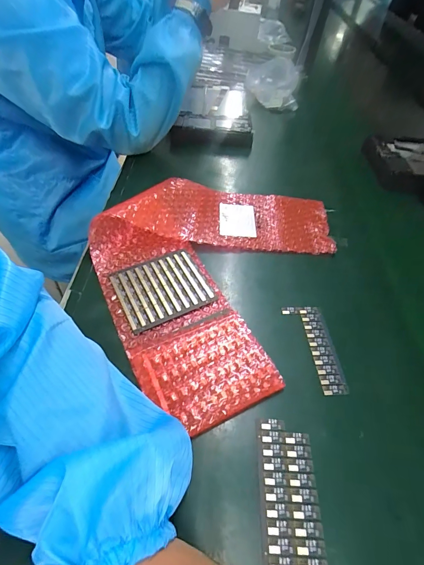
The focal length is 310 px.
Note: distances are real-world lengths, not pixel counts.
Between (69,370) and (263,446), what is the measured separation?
0.168m

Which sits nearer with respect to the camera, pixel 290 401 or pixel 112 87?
pixel 290 401

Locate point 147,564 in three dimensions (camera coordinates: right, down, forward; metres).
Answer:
(-0.036, 0.156, 0.172)

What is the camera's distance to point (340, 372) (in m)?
0.305

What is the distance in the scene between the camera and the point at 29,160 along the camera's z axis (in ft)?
1.981

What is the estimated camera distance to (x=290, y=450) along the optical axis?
0.846 ft

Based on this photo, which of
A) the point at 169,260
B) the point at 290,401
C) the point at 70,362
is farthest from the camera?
the point at 169,260

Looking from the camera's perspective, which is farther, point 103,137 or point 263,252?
point 103,137

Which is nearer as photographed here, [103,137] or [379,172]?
[103,137]

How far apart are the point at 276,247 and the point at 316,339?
134mm

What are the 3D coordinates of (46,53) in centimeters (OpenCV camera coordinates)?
(-22.2, -30.7, 41.7)

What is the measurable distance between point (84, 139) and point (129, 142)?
0.068 m

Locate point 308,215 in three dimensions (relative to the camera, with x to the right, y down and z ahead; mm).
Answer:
(140, -97, 449)

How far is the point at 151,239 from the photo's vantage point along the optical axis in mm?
402

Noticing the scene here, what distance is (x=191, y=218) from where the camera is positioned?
0.414 m

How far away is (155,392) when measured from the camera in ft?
0.912

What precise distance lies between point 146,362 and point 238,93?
0.631 metres

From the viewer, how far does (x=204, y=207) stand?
43.5 centimetres

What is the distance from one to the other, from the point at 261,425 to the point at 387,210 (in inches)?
17.96

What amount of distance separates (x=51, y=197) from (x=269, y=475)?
0.617 m

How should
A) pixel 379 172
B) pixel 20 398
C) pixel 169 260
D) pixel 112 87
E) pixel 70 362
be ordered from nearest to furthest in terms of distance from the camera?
pixel 20 398, pixel 70 362, pixel 169 260, pixel 112 87, pixel 379 172

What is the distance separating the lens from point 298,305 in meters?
0.349

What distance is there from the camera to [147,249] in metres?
0.390
